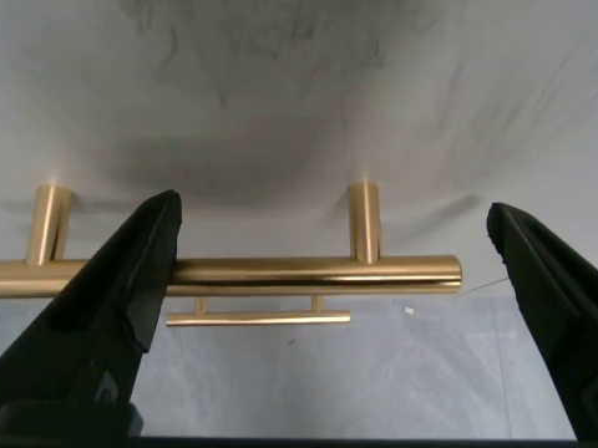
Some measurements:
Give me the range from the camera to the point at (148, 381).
~49.6 centimeters
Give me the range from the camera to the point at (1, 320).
~52.1 centimeters
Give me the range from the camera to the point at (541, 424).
~48.5 centimeters
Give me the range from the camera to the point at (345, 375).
~50.2 centimeters
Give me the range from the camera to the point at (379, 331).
~51.9 centimeters
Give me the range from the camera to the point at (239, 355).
~50.9 centimeters
